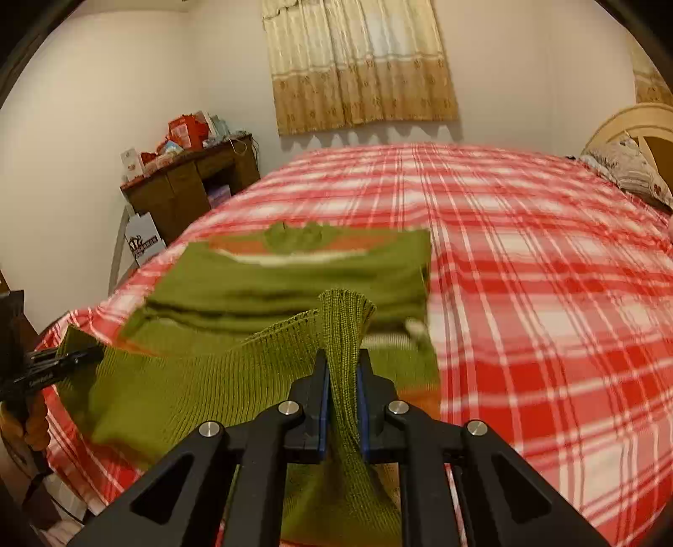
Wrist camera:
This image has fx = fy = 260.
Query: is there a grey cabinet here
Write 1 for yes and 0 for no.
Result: 0
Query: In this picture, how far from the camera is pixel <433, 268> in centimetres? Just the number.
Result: 30
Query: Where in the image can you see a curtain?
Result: <357, 67>
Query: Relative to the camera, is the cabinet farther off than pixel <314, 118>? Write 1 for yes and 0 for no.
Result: 0
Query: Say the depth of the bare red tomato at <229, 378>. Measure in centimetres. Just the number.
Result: not in view
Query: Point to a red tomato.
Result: not in frame
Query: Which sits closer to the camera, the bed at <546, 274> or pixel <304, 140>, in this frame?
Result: bed at <546, 274>
